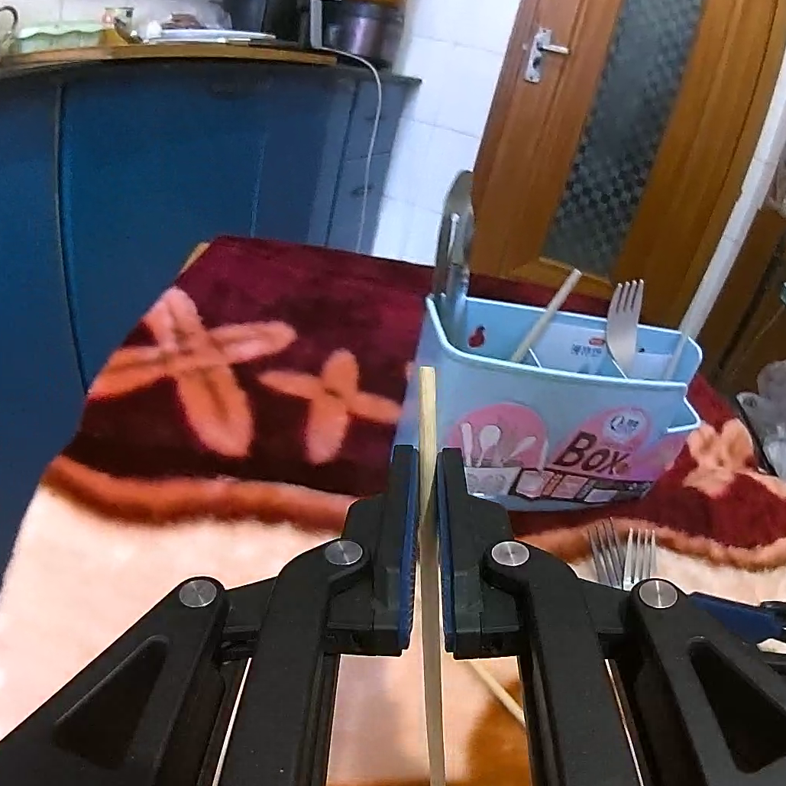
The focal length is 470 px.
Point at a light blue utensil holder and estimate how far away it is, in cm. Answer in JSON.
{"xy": [593, 436], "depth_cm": 24.6}
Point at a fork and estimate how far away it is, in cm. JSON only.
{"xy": [626, 299], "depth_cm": 27.5}
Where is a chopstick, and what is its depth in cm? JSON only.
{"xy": [546, 319], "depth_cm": 27.0}
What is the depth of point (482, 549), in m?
0.085
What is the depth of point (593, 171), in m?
1.366
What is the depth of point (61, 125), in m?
0.405
